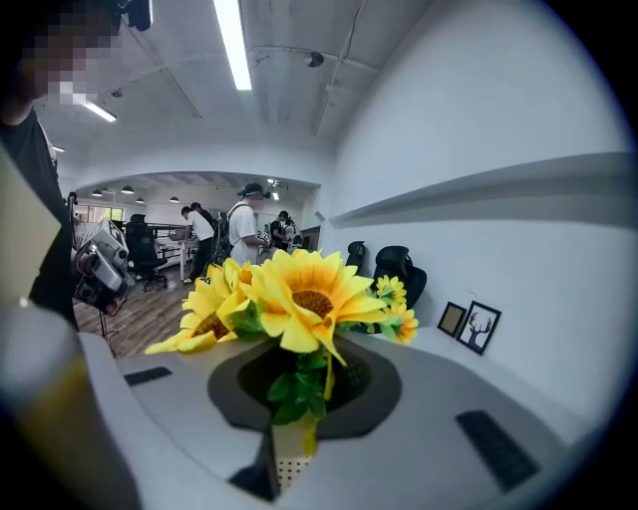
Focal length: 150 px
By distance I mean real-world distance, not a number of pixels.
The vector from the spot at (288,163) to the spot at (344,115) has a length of 120 cm.
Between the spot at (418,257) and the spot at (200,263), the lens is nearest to the spot at (418,257).
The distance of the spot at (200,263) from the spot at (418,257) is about 327 cm.
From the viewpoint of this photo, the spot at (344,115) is 173 cm away.
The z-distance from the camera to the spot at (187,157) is 205 cm.
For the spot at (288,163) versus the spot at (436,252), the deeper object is the spot at (288,163).
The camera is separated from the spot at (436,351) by 43 cm.
